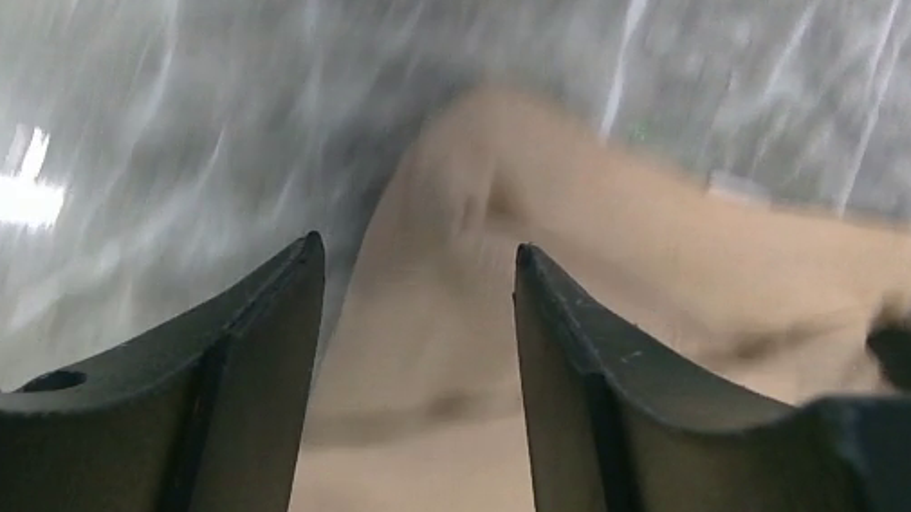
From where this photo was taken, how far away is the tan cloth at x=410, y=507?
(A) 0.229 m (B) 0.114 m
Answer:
(A) 0.229 m
